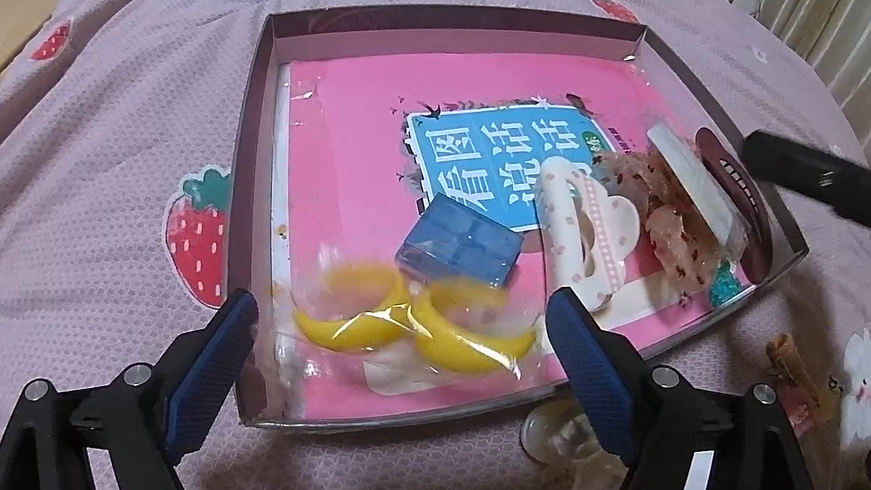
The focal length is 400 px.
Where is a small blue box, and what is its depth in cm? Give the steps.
Position in the image: (459, 250)
Endpoints: (411, 228), (511, 276)
Apparent size = √((511 - 411)² + (276 - 228)²) = 111 px
True size ≈ 4.3 cm
Depth = focal length × true size / apparent size = 400 × 4.3 / 111 = 15.5 cm
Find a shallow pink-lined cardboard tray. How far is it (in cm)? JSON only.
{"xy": [252, 192], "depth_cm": 16.3}
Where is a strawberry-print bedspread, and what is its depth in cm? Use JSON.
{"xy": [77, 179], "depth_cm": 17.2}
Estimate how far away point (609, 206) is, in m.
0.159
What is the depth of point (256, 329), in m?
0.108
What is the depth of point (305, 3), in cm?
28.6
